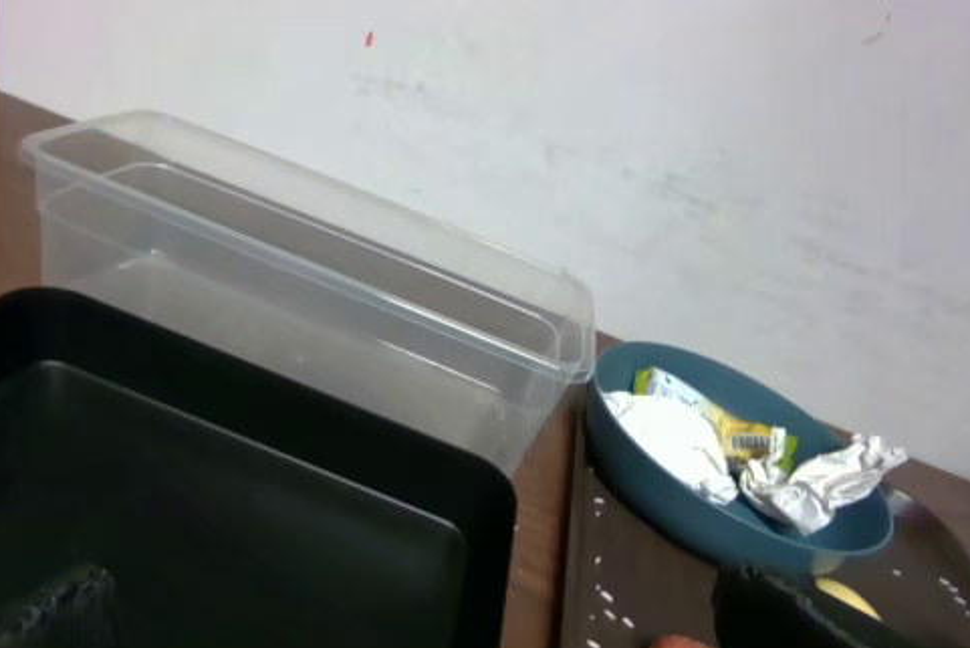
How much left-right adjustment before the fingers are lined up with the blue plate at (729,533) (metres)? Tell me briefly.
Close to 0.177 metres to the right.
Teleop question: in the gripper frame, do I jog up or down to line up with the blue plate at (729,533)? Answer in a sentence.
The gripper should go down.
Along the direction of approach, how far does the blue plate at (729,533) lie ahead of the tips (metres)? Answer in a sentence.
I'd say 0.218 metres.
